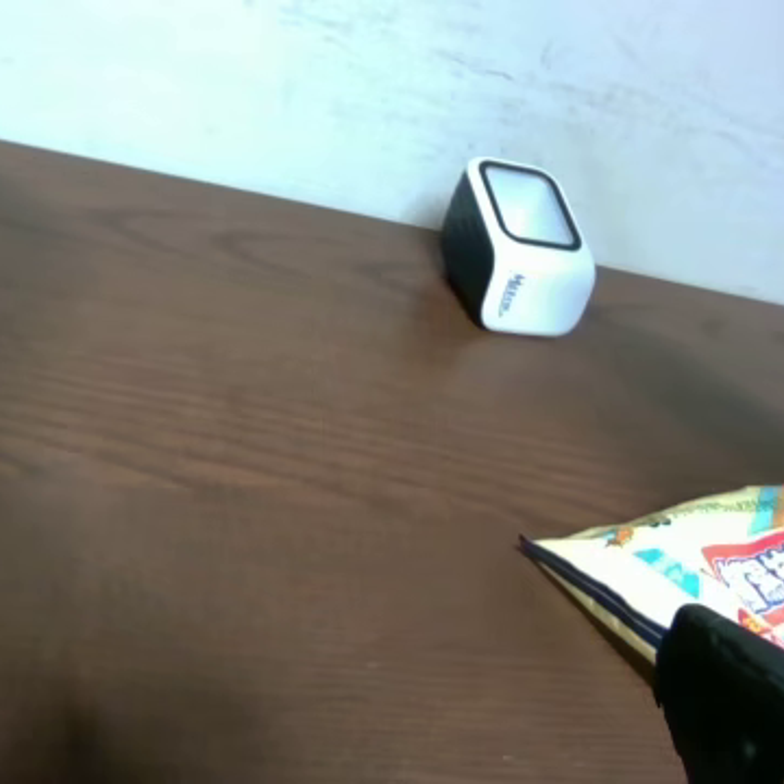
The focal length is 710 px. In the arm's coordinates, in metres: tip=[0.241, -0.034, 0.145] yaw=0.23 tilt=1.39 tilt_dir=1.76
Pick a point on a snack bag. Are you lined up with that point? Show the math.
Snack bag: at (758, 552)
Where the gripper would land if lowered vertically: below the image
Gap right in the image ≈ 0.255 m
Gap up in the image ≈ 0.172 m
Image right, in the arm's axes = (cos(yaw), sin(yaw)) = (cos(0.23), sin(0.23)) = (0.974, 0.228)
Image up, in the arm's axes = (-sin(yaw), cos(yaw)) = (-0.228, 0.974)
Move = gap right * image right + gap up * image up = 0.255 * (0.974, 0.228) + 0.172 * (-0.228, 0.974) = (0.209, 0.226) m
Target = tip + move = (0.241, -0.034) + (0.209, 0.226) = (0.450, 0.192) m
Length of the move = sqrt(0.209^2 + 0.226^2) = 0.308 m
Lined up (within 0.02 m)? 0.308 >= 0.02, so no
